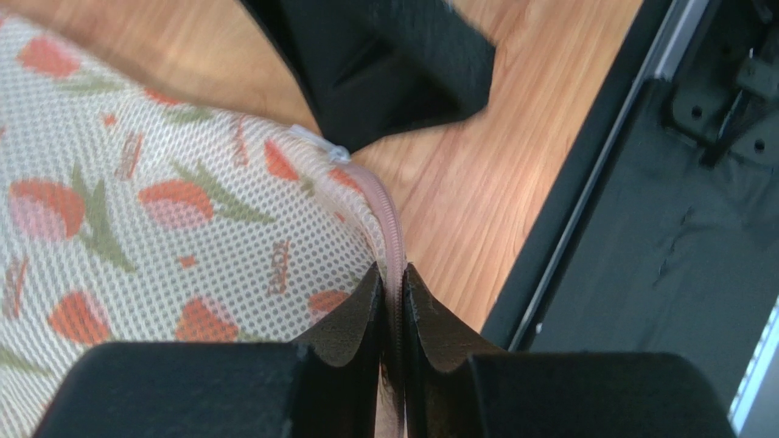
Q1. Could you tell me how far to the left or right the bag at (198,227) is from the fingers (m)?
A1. Left 0.084 m.

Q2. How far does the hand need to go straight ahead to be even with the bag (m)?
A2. 0.025 m.

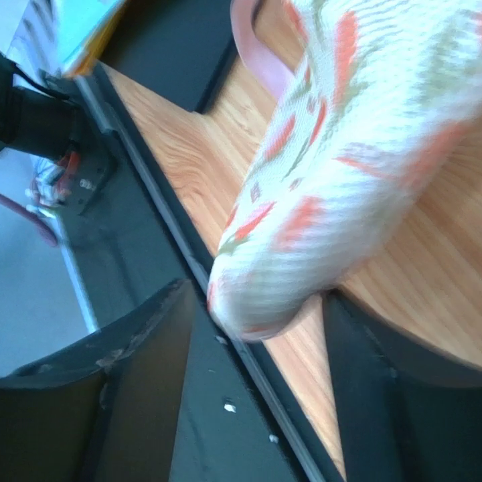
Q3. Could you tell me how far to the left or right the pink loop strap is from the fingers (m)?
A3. Right 0.003 m.

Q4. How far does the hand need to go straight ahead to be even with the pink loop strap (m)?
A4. 0.209 m.

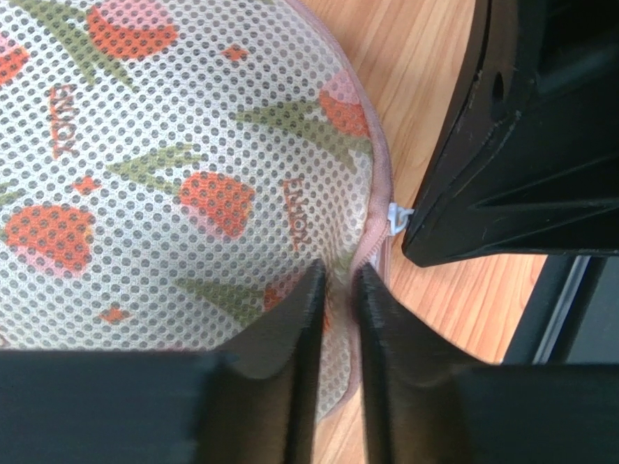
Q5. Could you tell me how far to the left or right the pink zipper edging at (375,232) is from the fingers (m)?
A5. Right 0.010 m.

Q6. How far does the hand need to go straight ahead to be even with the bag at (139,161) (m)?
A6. 0.011 m.

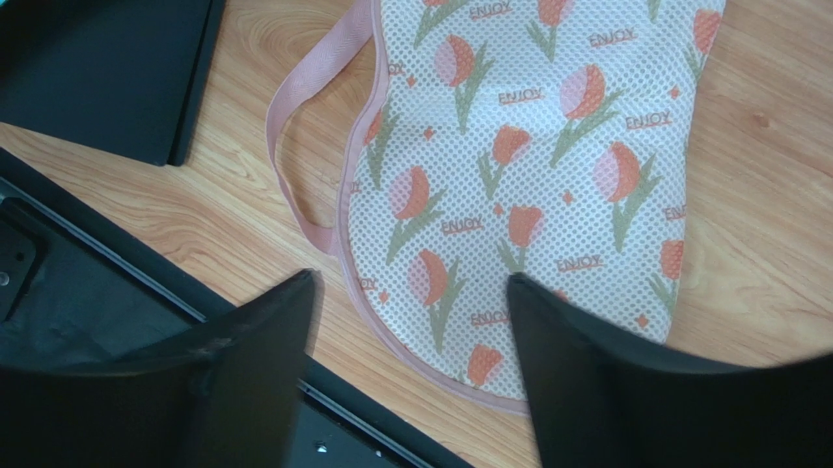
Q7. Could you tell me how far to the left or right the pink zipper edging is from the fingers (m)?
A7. Right 0.058 m.

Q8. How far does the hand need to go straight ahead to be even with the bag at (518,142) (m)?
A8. 0.103 m.

